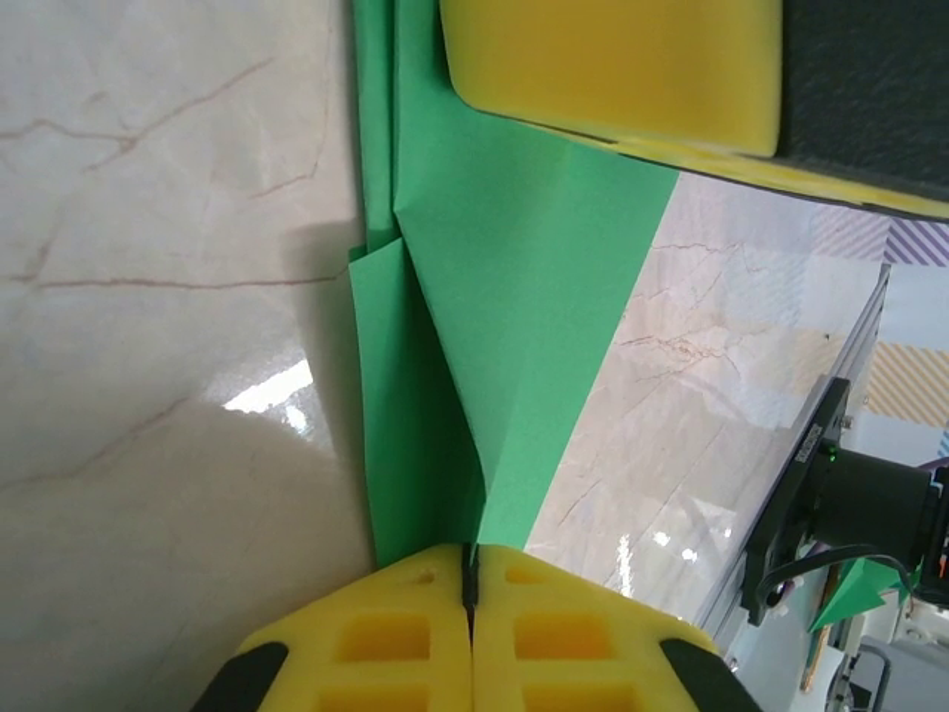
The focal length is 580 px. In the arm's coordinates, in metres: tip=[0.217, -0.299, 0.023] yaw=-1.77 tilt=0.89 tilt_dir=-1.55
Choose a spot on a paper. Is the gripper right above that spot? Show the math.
Paper: at (525, 226)
Spot straight below the gripper: (435, 559)
Error right in the image ≈ 0.017 m
Error up in the image ≈ 0.054 m
Image right, in the arm's axes = (cos(yaw), sin(yaw)) = (cos(-1.77), sin(-1.77)) = (-0.198, -0.980)
Image up, in the arm's axes = (-sin(yaw), cos(yaw)) = (0.980, -0.198)
Move = error right × image right + error up × image up = 0.017 × (-0.198, -0.980) + 0.054 × (0.980, -0.198) = (0.050, -0.027) m
New position = tip + move = (0.217, -0.299) + (0.050, -0.027) = (0.267, -0.326) m
Distance to move = √(0.050² + (-0.027)²) = 0.057 m
Lined up (within 0.02 m)? 0.057 ≥ 0.02, so no
